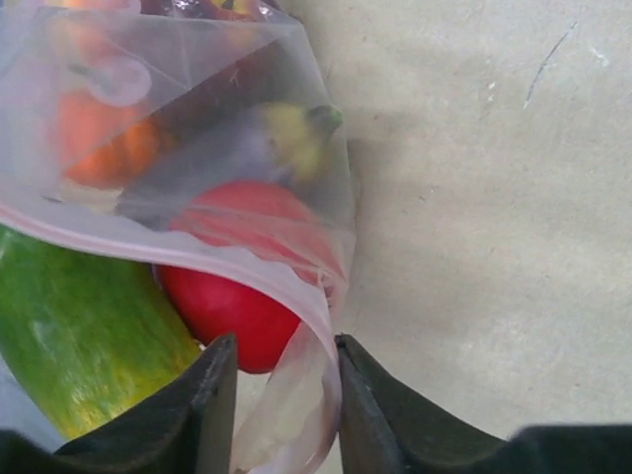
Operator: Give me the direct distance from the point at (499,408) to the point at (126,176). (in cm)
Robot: 20.0 centimetres.
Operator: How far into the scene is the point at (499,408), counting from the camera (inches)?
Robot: 10.1 inches.
